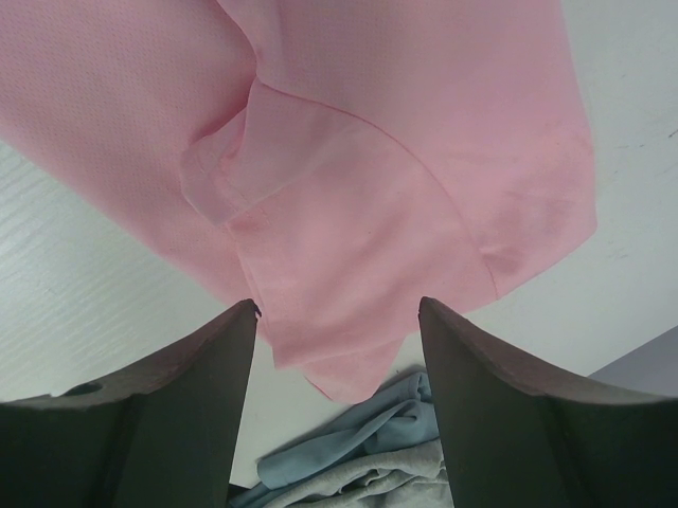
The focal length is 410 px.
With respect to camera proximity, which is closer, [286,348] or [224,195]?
[224,195]

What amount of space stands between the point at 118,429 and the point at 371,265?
6.61 inches

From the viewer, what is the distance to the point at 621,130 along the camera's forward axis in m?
0.230

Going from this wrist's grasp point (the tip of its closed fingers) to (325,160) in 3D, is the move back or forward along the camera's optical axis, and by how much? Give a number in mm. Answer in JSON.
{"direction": "forward", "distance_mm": 24}

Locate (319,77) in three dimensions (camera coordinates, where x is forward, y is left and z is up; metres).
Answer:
(0.149, 0.008, 0.066)

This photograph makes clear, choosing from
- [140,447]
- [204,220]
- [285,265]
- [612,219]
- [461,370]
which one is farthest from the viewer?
[612,219]

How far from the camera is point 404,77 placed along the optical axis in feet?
0.542

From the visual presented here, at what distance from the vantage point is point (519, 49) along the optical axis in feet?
0.582

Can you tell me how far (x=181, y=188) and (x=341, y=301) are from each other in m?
0.104

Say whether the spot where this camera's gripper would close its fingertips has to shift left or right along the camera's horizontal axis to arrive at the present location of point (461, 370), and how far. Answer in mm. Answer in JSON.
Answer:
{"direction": "right", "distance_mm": 30}

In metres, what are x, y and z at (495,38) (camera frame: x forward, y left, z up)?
(0.171, -0.065, 0.092)

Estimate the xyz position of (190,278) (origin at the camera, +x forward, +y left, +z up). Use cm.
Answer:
(20.4, 7.4, -0.9)

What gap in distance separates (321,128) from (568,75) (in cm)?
12.5

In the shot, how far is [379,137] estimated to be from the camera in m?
0.176

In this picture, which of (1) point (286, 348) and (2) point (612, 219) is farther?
(2) point (612, 219)

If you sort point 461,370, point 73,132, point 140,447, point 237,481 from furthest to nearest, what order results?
point 237,481, point 73,132, point 461,370, point 140,447

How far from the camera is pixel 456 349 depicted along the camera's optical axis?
10.3cm

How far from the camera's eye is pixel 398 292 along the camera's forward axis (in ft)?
0.748

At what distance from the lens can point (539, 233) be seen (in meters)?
0.231

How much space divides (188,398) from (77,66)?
0.377 ft

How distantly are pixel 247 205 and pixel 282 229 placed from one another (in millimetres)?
31

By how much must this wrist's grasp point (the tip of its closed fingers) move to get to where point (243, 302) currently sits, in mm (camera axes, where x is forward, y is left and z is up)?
(-5, 32, 3)

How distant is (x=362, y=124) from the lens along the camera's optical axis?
16.8 centimetres

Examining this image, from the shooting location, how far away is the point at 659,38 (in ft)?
0.650

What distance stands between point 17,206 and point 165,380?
0.129 m

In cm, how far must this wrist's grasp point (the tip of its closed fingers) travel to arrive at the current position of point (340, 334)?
8.3

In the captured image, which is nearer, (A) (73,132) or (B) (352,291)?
(A) (73,132)
